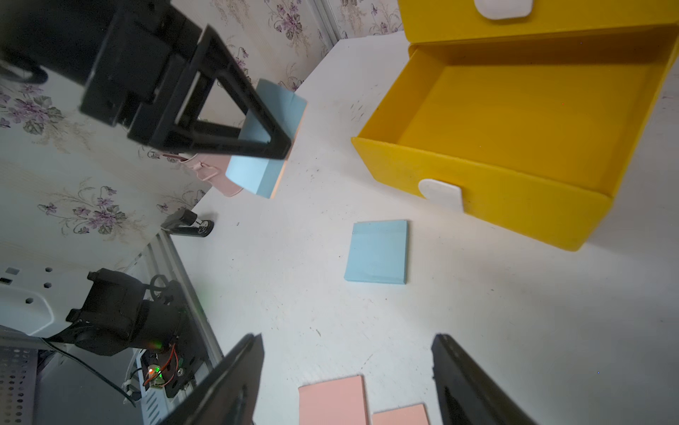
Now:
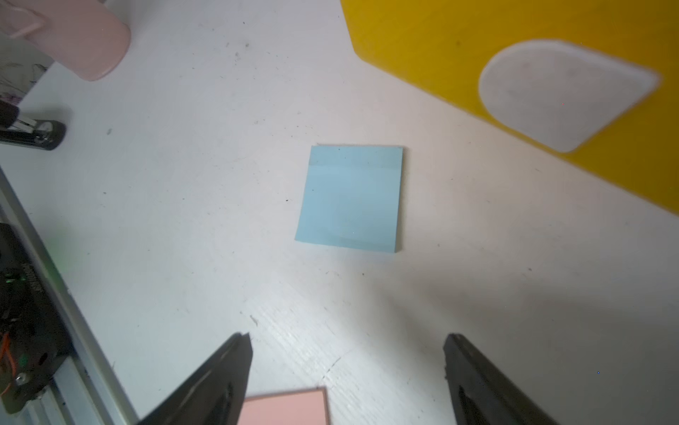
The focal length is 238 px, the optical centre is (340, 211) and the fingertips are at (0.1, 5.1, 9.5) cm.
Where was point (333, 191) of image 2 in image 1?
[366, 248]
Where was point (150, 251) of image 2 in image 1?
[257, 293]
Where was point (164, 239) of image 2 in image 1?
[266, 284]
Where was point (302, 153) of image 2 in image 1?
[348, 228]
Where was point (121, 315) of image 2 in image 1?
[237, 333]
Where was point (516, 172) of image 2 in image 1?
[478, 232]
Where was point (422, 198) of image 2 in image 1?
[420, 249]
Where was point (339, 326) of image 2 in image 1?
[371, 334]
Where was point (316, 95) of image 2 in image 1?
[356, 195]
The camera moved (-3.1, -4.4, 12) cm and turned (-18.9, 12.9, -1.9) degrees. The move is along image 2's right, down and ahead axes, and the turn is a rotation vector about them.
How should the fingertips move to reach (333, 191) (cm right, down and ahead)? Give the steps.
Same point in image 1: (366, 248)
Lens distortion: small, but non-square pixels can throw off triangulation
Estimated depth ≈ 19.5 cm
Right of the camera = (x - centre x) · depth / focal length = (333 - 340) · 19.5 / 238 = -0.6 cm
Down from the camera = (y - centre y) · depth / focal length = (191 - 211) · 19.5 / 238 = -1.6 cm
From the fingertips = (right, down, depth) - fingertips = (-0.6, -1.6, 19.5) - (0.1, 5.1, 9.5) = (-0.7, -6.7, 10.0) cm
Between the fingers? no
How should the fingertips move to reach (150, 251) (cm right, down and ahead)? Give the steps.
Same point in image 1: (257, 293)
Lens distortion: small
With the camera's turn undone = (257, 293) rotated by (18.9, -12.9, 1.9) degrees = (196, 212)
Shift in x = 196 - 150 = 46 px
Pixels from centre = 196 - 340 = -144 px
Depth = (focal length · move right - pixels from centre · move ahead) / shift = (238 · (-3.1) - (-144) · 12) / 46 = (-737.8 - (-1728)) / 46 = 990.2 / 46 = 21.5 cm
Right of the camera = (x - centre x) · depth / focal length = (150 - 340) · 21.5 / 238 = -17.2 cm
Down from the camera = (y - centre y) · depth / focal length = (251 - 211) · 21.5 / 238 = 3.6 cm
From the fingertips = (right, down, depth) - fingertips = (-17.2, 3.6, 21.5) - (0.1, 5.1, 9.5) = (-17.3, -1.5, 12.0) cm
Between the fingers? no
